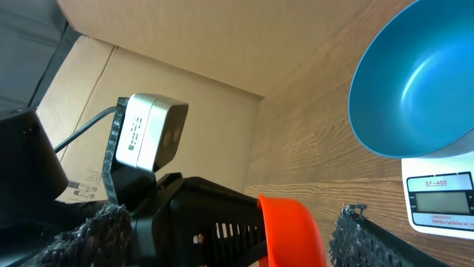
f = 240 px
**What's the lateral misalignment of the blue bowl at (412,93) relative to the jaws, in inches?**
Probably 8.7 in to the right.

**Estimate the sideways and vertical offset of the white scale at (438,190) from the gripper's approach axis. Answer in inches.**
You'd move 8.8 in to the right and 3.7 in down.

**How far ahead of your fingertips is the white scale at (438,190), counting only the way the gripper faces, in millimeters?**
142 mm more.

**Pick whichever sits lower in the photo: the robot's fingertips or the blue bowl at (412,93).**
In the photo, the robot's fingertips appear lower than the blue bowl at (412,93).

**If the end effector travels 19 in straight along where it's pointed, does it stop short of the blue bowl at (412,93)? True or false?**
false

